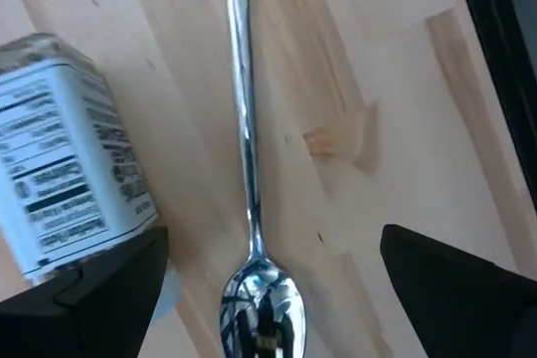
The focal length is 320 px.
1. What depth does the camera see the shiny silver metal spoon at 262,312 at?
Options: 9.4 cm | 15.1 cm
15.1 cm
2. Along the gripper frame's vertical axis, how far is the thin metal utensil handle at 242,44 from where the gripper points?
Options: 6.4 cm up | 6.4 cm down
6.4 cm up
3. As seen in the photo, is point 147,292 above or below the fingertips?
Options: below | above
below
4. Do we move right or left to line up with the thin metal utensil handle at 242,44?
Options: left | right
left
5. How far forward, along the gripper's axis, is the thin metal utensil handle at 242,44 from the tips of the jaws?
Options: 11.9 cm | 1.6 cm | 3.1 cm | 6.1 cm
6.1 cm
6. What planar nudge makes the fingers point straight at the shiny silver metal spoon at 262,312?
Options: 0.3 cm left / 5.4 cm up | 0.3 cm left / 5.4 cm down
0.3 cm left / 5.4 cm down
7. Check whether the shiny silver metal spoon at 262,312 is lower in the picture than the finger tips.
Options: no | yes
yes
